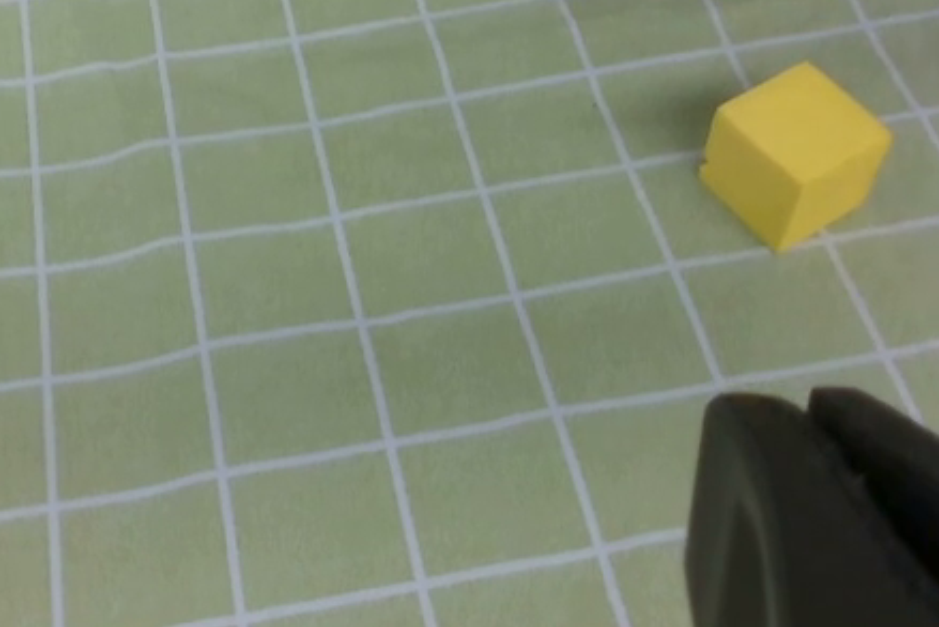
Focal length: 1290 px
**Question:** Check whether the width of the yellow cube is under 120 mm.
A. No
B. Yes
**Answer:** B.

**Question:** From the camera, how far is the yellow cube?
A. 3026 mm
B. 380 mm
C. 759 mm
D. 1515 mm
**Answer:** B.

